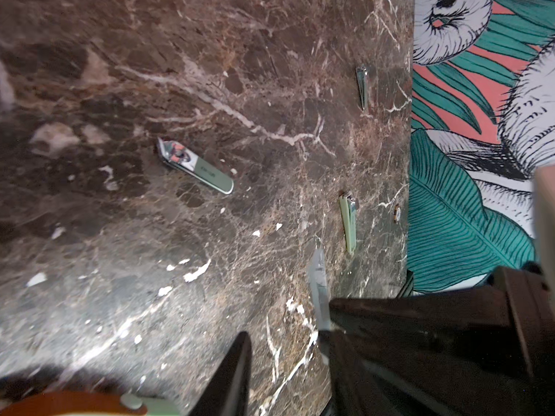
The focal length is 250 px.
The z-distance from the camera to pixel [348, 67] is 30.8 centimetres.
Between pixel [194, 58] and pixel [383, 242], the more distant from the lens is pixel [383, 242].
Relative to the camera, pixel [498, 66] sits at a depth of 47.8 centimetres.
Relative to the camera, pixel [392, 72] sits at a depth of 42.6 centimetres.
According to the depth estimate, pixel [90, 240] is 12.6 centimetres from the camera.
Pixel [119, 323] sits 13.9 centimetres from the camera.
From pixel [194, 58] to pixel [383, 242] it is 42.8 centimetres.
